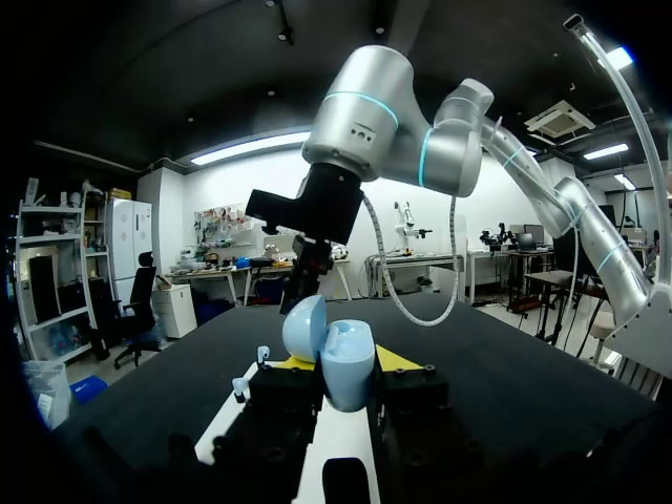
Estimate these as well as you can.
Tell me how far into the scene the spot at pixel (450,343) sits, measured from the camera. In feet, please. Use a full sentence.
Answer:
The photo places the spot at pixel (450,343) at a depth of 1.1ft.
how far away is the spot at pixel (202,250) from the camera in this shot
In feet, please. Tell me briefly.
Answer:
The depth of the spot at pixel (202,250) is 9.8ft.
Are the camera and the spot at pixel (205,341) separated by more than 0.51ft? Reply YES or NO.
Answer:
YES
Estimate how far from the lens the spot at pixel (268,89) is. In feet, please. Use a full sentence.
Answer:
Seen from the camera, the spot at pixel (268,89) lies at a depth of 7.2ft.
